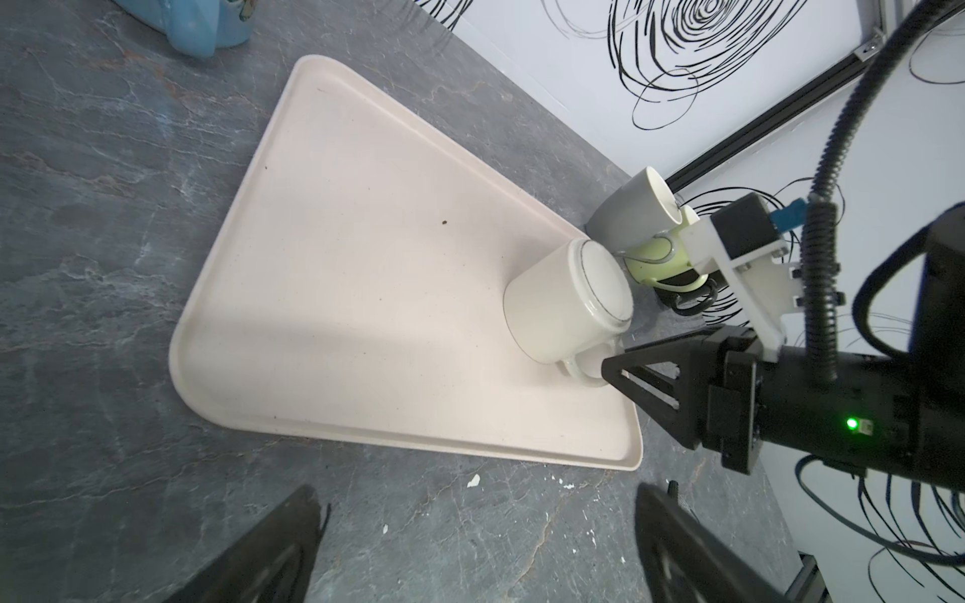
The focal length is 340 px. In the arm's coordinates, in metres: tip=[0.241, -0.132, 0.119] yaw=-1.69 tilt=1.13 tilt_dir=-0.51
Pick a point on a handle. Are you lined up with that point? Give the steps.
Handle: pixel (202, 21)
Going straight down, the gripper lands at: (335, 509)
Gap right in the picture ≈ -0.123 m
Gap up in the picture ≈ 0.198 m
Picture right, in the arm's axes = (cos(yaw), sin(yaw)) = (cos(-1.69), sin(-1.69)) = (-0.119, -0.993)
Picture up, in the arm's axes = (-sin(yaw), cos(yaw)) = (0.993, -0.119)
Move = gap right * picture right + gap up * picture up = -0.123 * (-0.119, -0.993) + 0.198 * (0.993, -0.119) = (0.211, 0.099) m
Goal = tip + move = (0.241, -0.132) + (0.211, 0.099) = (0.452, -0.033) m
Length of the move = sqrt(0.211^2 + 0.099^2) = 0.233 m
Lined up (within 0.02 m)? 0.233 >= 0.02, so no
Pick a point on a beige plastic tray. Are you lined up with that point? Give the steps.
Beige plastic tray: pixel (343, 333)
Going straight down, the gripper lands at: (335, 509)
Gap right in the picture ≈ -0.014 m (measured in the arm's xy plane; from this camera angle, the point appears right of the landing spot)
Gap up in the picture ≈ 0.087 m
Picture right, in the arm's axes = (cos(yaw), sin(yaw)) = (cos(-1.69), sin(-1.69)) = (-0.119, -0.993)
Picture up, in the arm's axes = (-sin(yaw), cos(yaw)) = (0.993, -0.119)
Move = gap right * picture right + gap up * picture up = -0.014 * (-0.119, -0.993) + 0.087 * (0.993, -0.119) = (0.088, 0.004) m
Goal = tip + move = (0.241, -0.132) + (0.088, 0.004) = (0.329, -0.128) m
Length of the move = sqrt(0.088^2 + 0.004^2) = 0.088 m
Lined up (within 0.02 m)? 0.088 >= 0.02, so no
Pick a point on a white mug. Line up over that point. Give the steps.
White mug: pixel (568, 302)
Going straight down, the gripper lands at: (335, 509)
Gap right in the picture ≈ 0.129 m
Gap up in the picture ≈ 0.130 m
Picture right, in the arm's axes = (cos(yaw), sin(yaw)) = (cos(-1.69), sin(-1.69)) = (-0.119, -0.993)
Picture up, in the arm's axes = (-sin(yaw), cos(yaw)) = (0.993, -0.119)
Move = gap right * picture right + gap up * picture up = 0.129 * (-0.119, -0.993) + 0.130 * (0.993, -0.119) = (0.114, -0.144) m
Goal = tip + move = (0.241, -0.132) + (0.114, -0.144) = (0.355, -0.276) m
Length of the move = sqrt(0.114^2 + (-0.144)^2) = 0.184 m
Lined up before the move (within 0.02 m)? 0.184 >= 0.02, so no
